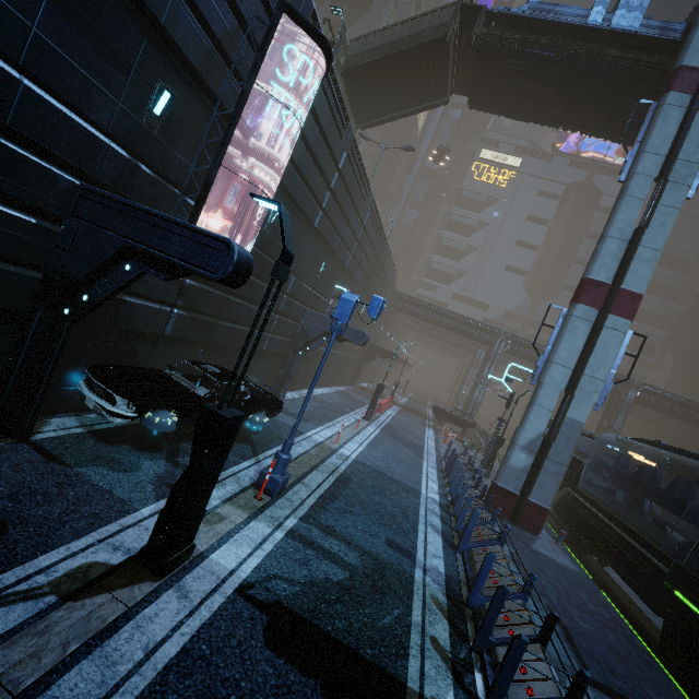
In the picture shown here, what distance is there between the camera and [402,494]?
12188 mm

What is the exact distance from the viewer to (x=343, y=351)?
2873cm

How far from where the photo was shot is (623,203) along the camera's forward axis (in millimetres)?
13820

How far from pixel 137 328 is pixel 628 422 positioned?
7162 cm

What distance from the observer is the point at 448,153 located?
4162cm

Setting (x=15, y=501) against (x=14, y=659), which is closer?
(x=14, y=659)

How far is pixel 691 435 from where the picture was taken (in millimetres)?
43906

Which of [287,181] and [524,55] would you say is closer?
[287,181]

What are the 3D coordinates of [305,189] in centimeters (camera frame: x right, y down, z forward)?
(-172, -624, 1362)

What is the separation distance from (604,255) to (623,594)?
12590mm

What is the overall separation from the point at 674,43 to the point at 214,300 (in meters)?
21.4

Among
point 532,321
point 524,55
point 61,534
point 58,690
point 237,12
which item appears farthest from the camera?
point 532,321

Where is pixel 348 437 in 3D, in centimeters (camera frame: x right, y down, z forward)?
(-3, 414, 1647)

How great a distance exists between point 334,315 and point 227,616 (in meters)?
5.97

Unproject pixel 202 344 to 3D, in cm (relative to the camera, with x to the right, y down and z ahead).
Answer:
(-501, -17, 1191)

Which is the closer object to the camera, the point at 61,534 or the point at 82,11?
the point at 61,534

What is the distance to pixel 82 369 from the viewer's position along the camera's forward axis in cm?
819

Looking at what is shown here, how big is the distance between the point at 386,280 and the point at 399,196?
51.8 m

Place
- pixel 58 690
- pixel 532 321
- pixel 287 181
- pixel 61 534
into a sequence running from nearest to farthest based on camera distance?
pixel 58 690, pixel 61 534, pixel 287 181, pixel 532 321

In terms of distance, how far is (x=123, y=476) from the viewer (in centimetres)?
688

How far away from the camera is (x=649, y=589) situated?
9648 millimetres

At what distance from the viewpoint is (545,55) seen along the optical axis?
16422 mm

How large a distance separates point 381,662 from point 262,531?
9.97 feet
